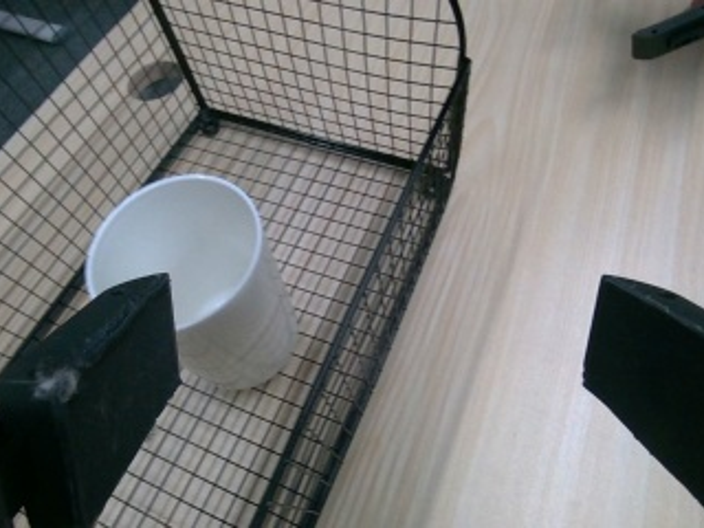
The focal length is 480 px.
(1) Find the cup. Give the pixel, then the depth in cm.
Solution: <190, 273>, 25.5cm
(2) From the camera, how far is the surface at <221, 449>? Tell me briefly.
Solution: 25.3cm, roughly.
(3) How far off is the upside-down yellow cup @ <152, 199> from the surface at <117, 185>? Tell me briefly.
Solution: There isn't an upside-down yellow cup in this view.
